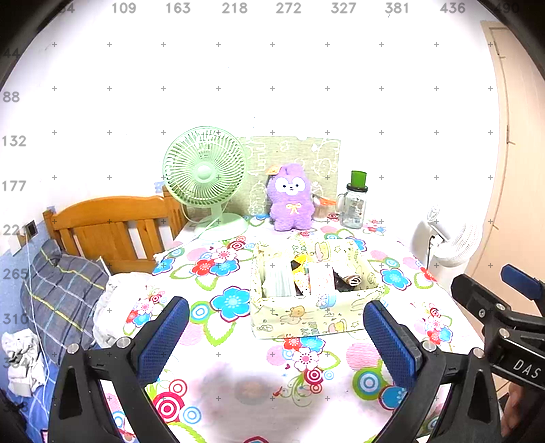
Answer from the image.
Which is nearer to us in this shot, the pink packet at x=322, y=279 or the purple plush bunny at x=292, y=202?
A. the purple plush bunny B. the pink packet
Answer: B.
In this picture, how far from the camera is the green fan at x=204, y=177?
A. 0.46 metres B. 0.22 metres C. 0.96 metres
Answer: A.
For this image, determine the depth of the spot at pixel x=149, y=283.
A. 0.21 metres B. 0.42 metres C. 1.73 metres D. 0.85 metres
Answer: B.
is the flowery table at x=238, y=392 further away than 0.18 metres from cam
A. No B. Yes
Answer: B.
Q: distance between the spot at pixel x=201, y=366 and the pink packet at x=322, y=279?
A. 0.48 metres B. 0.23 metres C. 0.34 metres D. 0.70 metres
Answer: B.
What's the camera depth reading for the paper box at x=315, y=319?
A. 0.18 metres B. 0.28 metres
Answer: B.
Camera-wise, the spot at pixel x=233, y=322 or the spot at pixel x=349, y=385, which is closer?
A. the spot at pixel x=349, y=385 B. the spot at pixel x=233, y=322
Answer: A.
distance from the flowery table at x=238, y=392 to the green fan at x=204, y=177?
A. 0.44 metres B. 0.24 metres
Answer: A.
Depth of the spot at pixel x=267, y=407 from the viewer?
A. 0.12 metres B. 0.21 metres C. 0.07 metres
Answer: B.
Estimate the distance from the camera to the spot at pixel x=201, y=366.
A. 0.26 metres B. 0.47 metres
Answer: A.
